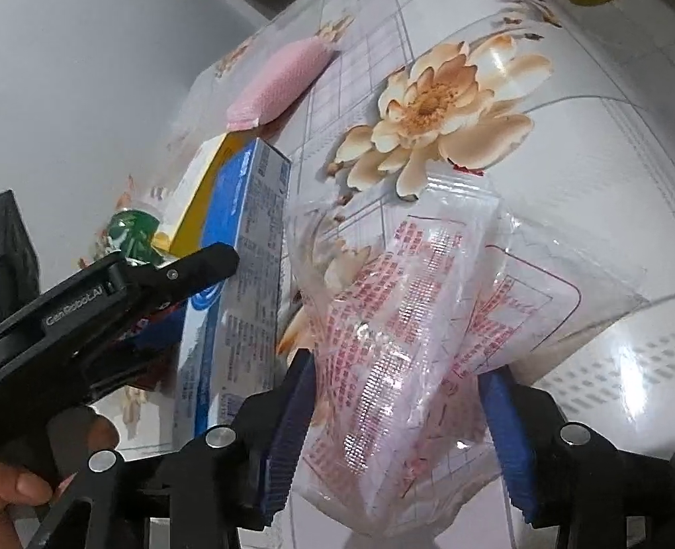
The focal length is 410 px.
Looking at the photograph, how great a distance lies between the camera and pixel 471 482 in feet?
0.35

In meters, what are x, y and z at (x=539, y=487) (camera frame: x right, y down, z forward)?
(0.035, 0.040, 0.061)

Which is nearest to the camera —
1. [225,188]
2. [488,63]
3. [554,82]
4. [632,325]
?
[632,325]

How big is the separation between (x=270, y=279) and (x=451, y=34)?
0.581ft

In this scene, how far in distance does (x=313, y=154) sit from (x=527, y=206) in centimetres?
16.4

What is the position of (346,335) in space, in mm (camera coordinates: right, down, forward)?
(3, 20, 134)

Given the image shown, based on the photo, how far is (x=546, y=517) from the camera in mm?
57

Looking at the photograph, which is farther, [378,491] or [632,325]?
[378,491]

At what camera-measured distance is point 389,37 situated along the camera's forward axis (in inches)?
10.32

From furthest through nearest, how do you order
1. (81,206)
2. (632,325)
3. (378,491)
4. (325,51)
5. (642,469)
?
(81,206) > (325,51) > (378,491) > (632,325) > (642,469)

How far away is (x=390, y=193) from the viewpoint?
0.19m

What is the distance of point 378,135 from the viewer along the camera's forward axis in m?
0.21

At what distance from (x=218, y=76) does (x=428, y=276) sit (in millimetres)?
691

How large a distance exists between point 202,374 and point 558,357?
0.15 metres

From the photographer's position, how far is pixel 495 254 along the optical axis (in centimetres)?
11.6

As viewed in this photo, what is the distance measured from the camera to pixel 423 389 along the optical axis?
4.27 inches

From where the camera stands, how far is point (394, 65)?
23.6cm

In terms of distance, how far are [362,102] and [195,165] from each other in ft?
0.59

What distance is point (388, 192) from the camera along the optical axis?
18.8cm

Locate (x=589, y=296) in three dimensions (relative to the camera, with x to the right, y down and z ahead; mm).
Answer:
(72, 7, 100)

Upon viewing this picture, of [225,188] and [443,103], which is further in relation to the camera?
[225,188]

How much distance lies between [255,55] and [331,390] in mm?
569

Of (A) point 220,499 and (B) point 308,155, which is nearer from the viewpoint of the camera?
(A) point 220,499
